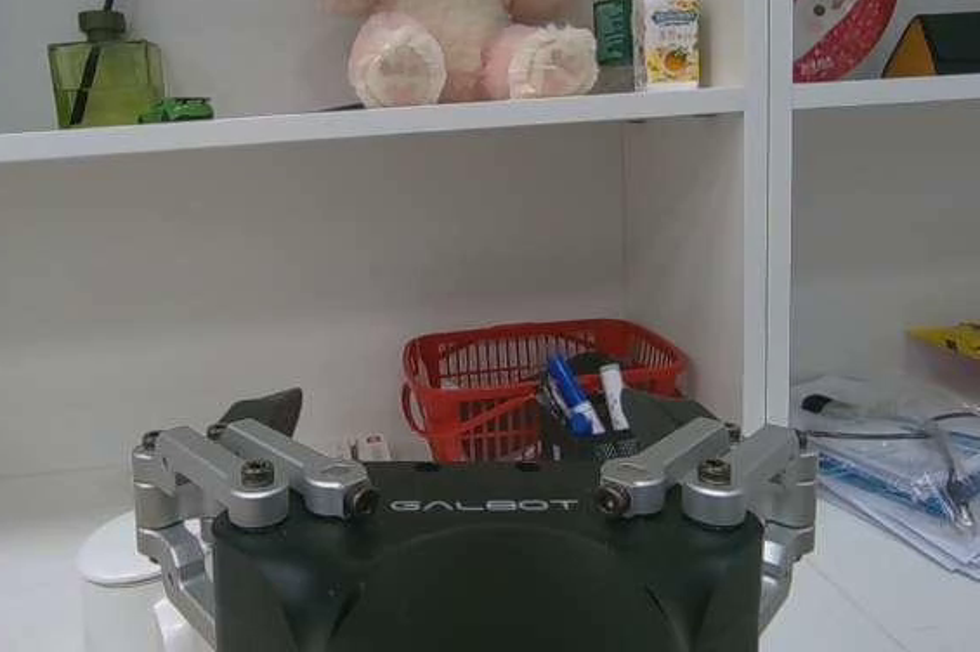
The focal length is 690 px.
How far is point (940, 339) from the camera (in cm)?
76.0
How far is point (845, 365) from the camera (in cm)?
80.2
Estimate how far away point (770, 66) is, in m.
0.494
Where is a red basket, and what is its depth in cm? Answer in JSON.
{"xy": [491, 365], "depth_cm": 74.5}
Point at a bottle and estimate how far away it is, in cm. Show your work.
Position in the image: (106, 78)
Edge pixels: (51, 72), (162, 63)
Apparent size = sqrt((162 - 51)^2 + (72 - 63)^2) = 111 px
True size: about 9.9 cm
Depth = focal length * true size / apparent size = 690 * 9.9 / 111 = 61.5 cm
